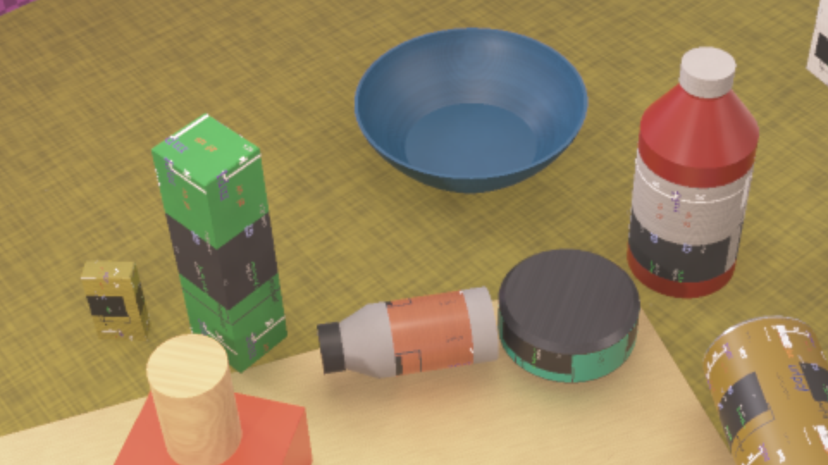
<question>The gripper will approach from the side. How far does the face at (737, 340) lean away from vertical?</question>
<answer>Roughly 54 degrees</answer>
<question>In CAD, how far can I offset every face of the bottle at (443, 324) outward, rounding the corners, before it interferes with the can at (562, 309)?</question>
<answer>Roughly 6 mm</answer>
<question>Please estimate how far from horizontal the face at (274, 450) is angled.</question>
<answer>Roughly 1 degree</answer>
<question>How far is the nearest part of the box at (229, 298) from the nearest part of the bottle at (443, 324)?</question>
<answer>Roughly 26 mm</answer>
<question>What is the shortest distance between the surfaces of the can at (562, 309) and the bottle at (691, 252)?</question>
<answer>Roughly 22 mm</answer>
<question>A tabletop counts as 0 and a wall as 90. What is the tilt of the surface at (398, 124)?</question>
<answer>Roughly 46 degrees</answer>
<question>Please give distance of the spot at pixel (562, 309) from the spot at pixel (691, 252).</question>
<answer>Roughly 90 mm</answer>
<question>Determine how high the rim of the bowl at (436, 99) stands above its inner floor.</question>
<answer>Roughly 43 mm</answer>
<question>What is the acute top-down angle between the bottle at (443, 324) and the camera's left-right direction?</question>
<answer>Roughly 10 degrees</answer>
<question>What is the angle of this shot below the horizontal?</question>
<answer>Roughly 46 degrees</answer>
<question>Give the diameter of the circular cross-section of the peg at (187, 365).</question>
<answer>Roughly 42 mm</answer>
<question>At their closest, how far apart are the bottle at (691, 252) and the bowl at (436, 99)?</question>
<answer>Roughly 58 mm</answer>
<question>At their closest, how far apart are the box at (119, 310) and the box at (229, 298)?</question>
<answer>Roughly 29 mm</answer>
